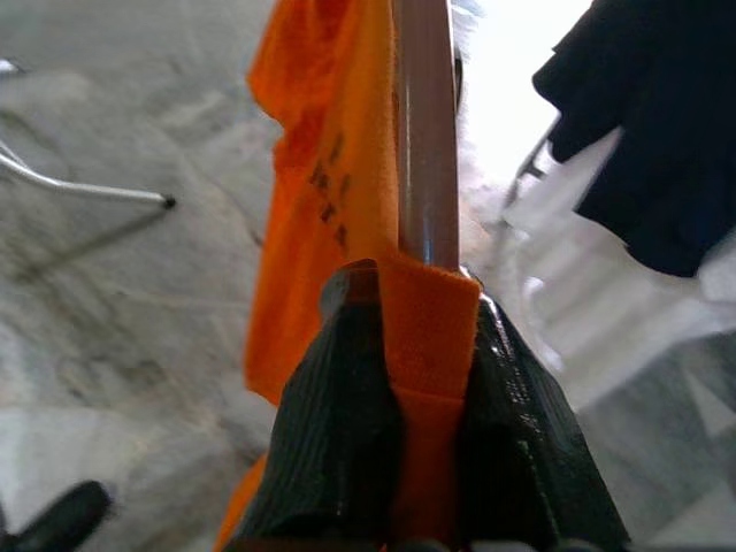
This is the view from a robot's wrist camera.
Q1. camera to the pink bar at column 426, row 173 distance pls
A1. Roughly 3 inches

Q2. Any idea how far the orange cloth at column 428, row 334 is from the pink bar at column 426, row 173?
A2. Roughly 1 inch

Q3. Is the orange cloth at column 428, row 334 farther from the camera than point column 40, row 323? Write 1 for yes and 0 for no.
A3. 0

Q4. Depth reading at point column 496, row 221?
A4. Roughly 43 inches

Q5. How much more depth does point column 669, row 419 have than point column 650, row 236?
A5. Roughly 12 inches

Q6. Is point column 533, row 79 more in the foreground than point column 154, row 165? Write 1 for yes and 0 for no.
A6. 1

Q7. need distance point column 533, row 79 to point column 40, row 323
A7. Roughly 38 inches

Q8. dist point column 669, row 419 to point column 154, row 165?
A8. Roughly 45 inches

